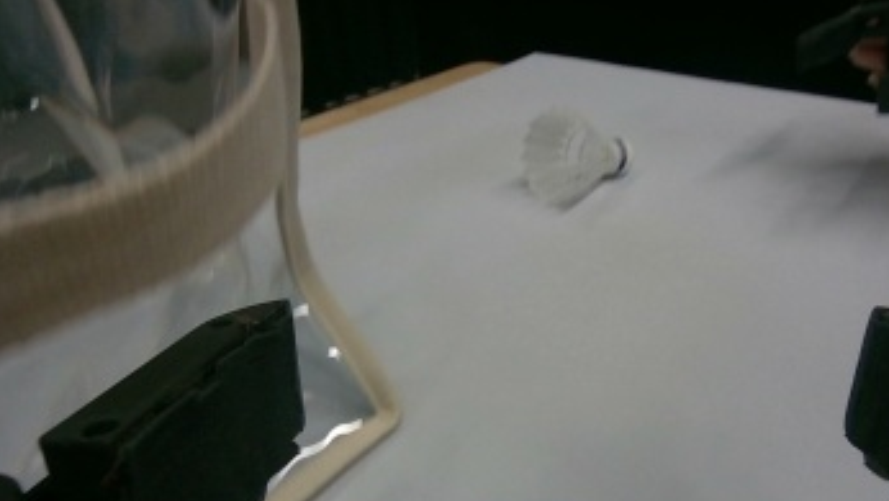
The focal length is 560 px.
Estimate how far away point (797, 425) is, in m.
0.23
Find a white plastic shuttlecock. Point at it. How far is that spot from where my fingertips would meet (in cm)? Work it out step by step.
Where the fingertips would meet: pixel (569, 340), depth ≈ 11.4 cm
White plastic shuttlecock: pixel (571, 155), depth ≈ 37.8 cm
Forward = object depth − fingertip depth = 37.8 − 11.4 = 26.4 cm
Right of the fingertips ≈ 2.4 cm
Down from the fingertips ≈ -10.8 cm
Distance = √(forward² + right² + down²) = √(26.4² + 2.4² + (-10.8)²) = 28.6 cm
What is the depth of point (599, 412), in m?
0.23
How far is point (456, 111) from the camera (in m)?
0.54
